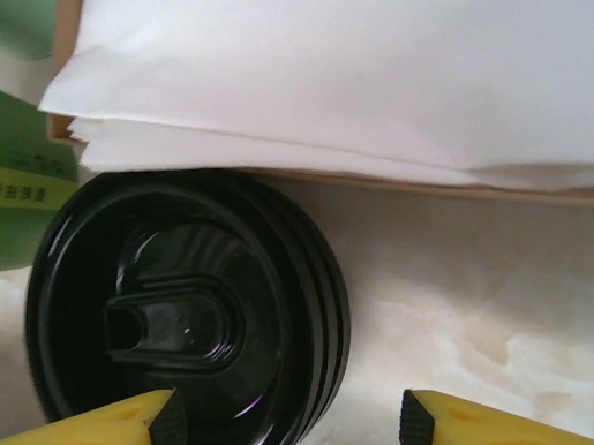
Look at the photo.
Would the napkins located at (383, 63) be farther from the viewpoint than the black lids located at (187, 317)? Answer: nope
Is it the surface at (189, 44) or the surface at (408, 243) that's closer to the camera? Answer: Going with the surface at (189, 44).
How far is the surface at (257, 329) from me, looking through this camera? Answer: Estimated at 130 millimetres.
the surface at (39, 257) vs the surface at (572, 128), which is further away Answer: The surface at (39, 257) is deeper.
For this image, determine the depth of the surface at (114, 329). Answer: Roughly 134 millimetres from the viewpoint.
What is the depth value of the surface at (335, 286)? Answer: The depth is 125 millimetres.
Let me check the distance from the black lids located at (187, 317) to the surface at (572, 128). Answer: That's roughly 106 millimetres.
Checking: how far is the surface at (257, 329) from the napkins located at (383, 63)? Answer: Estimated: 78 millimetres.
